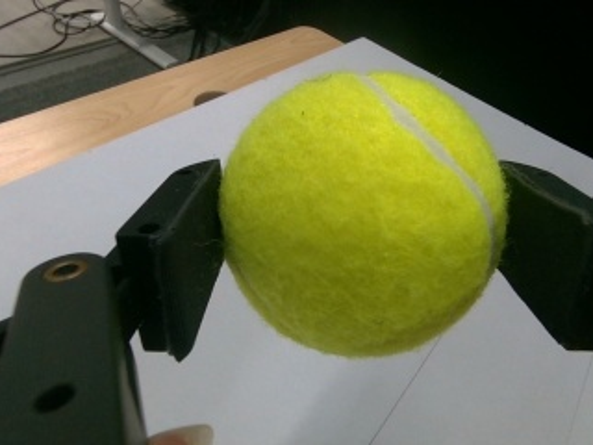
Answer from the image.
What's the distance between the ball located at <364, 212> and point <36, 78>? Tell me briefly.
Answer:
The ball located at <364, 212> and point <36, 78> are 188.0 cm apart.
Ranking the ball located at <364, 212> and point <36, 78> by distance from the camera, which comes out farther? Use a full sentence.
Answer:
Comparing point <36, 78> and the ball located at <364, 212>, the more distant object is point <36, 78>.
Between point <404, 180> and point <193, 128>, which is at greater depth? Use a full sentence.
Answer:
From the camera's viewpoint, the farther of point <404, 180> and point <193, 128> is point <193, 128>.
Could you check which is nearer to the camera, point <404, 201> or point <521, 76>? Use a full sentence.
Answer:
Of point <404, 201> and point <521, 76>, the shallower in depth is point <404, 201>.
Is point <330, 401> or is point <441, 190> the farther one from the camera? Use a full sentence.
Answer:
In terms of distance to the camera, between point <330, 401> and point <441, 190> the larger belongs to point <330, 401>.
